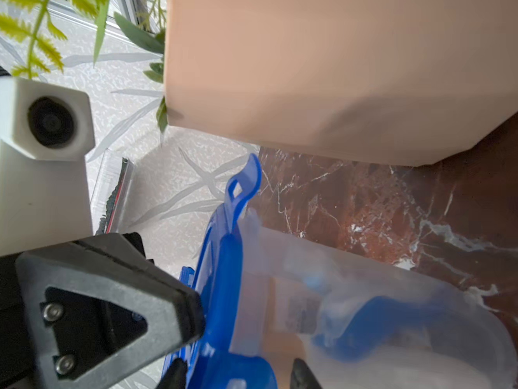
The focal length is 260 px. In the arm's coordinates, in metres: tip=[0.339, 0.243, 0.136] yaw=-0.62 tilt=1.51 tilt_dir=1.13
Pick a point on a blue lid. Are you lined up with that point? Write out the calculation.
Blue lid: at (223, 275)
Where the gripper would land if it went straight down: (237, 369)
Error right in the image ≈ 0.023 m (measured in the arm's xy plane; from this camera angle, the point appears left of the landing spot)
Error up in the image ≈ 0.018 m
Image right, in the arm's axes = (cos(yaw), sin(yaw)) = (cos(-0.62), sin(-0.62)) = (0.814, -0.581)
Image up, in the arm's axes = (-sin(yaw), cos(yaw)) = (0.581, 0.814)
Move = error right · image right + error up · image up = 0.023 · (0.814, -0.581) + 0.018 · (0.581, 0.814) = (0.029, 0.001) m
Target = tip + move = (0.339, 0.243) + (0.029, 0.001) = (0.368, 0.244) m
Distance to move = √(0.029² + 0.001²) = 0.029 m
Lined up (within 0.02 m)? 0.029 ≥ 0.02, so no
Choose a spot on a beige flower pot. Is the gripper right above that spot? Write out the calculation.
Beige flower pot: at (356, 66)
Where the gripper would land if it went straight down: (237, 369)
Error right in the image ≈ 0.090 m
Error up in the image ≈ 0.084 m
Image right, in the arm's axes = (cos(yaw), sin(yaw)) = (cos(-0.62), sin(-0.62)) = (0.814, -0.581)
Image up, in the arm's axes = (-sin(yaw), cos(yaw)) = (0.581, 0.814)
Move = error right · image right + error up · image up = 0.090 · (0.814, -0.581) + 0.084 · (0.581, 0.814) = (0.122, 0.016) m
Target = tip + move = (0.339, 0.243) + (0.122, 0.016) = (0.461, 0.259) m
Distance to move = √(0.122² + 0.016²) = 0.123 m
Lined up (within 0.02 m)? 0.123 ≥ 0.02, so no
